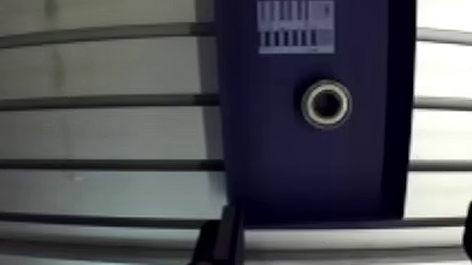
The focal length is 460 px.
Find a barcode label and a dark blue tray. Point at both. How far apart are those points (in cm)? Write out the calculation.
Barcode label: at (295, 27), depth ~ 29.6 cm
Dark blue tray: at (260, 172), depth ~ 33.5 cm
Offset across the image ~ 10.0 cm
Depth offset = 33.5 - 29.6 = 3.9 cm
Straight-line distance = sqrt(offset across the image**2 + depth offset**2) = sqrt(10.0**2 + 3.9**2) = 10.7 cm
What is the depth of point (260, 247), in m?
0.368
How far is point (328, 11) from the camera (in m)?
0.292
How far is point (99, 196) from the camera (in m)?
0.349
